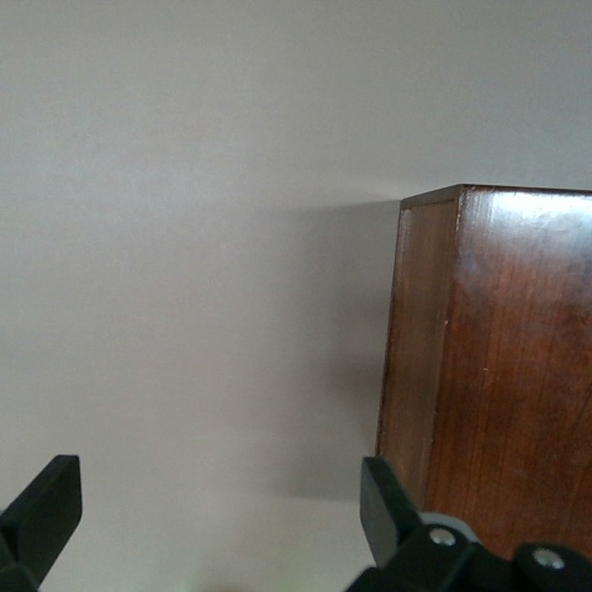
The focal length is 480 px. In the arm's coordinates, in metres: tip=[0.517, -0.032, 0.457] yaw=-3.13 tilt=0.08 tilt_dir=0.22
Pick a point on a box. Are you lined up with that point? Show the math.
Box: pixel (518, 370)
Where the gripper would land: (271, 311)
Gap right in the picture ≈ 0.215 m
Gap up in the picture ≈ -0.024 m
Picture right, in the arm's axes = (cos(yaw), sin(yaw)) = (cos(-3.13), sin(-3.13)) = (-1.000, -0.012)
Picture up, in the arm's axes = (-sin(yaw), cos(yaw)) = (0.012, -1.000)
Move = gap right · picture right + gap up · picture up = 0.215 · (-1.000, -0.012) + (-0.024) · (0.012, -1.000) = (-0.215, 0.021) m
Goal = tip + move = (0.517, -0.032) + (-0.215, 0.021) = (0.302, -0.011) m
Distance to move = √((-0.215)² + 0.021²) = 0.216 m
Lined up (within 0.02 m)? 0.216 ≥ 0.02, so no
